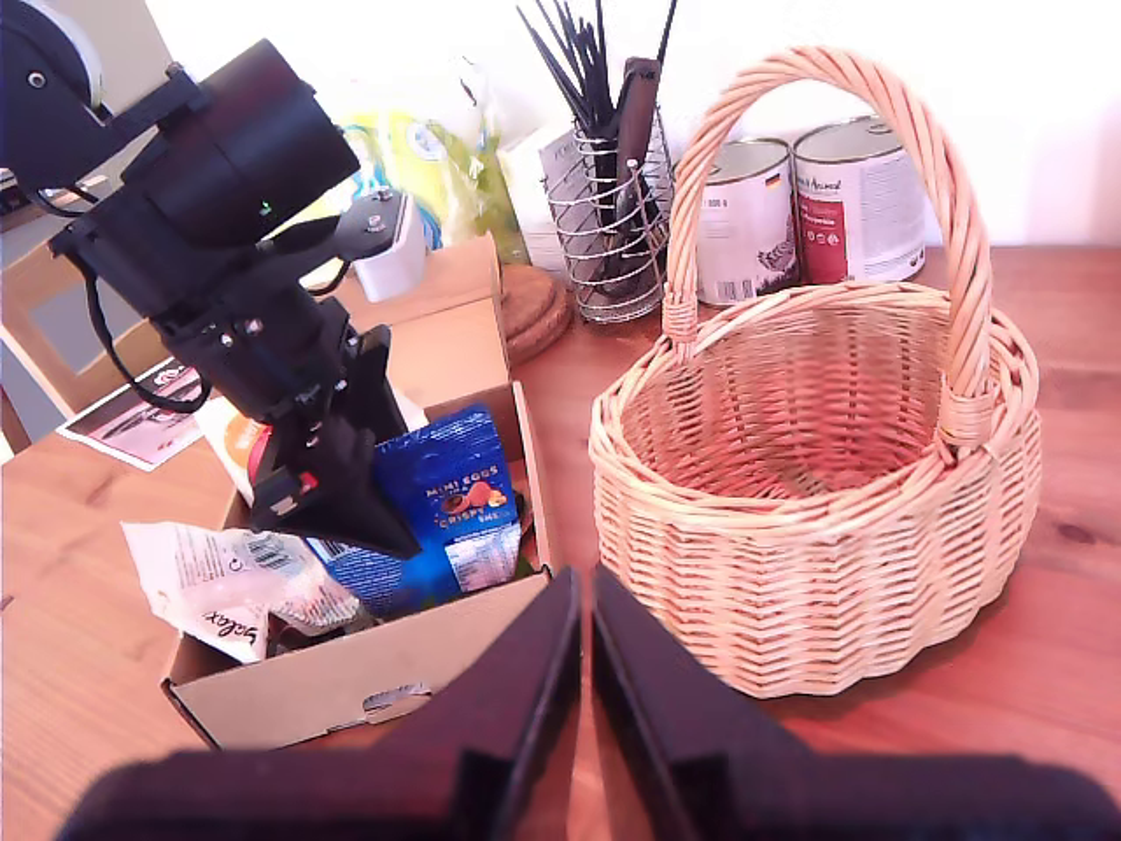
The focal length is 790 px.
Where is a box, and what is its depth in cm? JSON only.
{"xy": [317, 692], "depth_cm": 40.1}
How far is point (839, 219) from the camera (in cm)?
63.1
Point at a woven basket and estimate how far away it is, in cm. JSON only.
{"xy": [824, 508], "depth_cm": 29.9}
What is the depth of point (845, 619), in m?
0.330
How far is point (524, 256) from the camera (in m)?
0.827
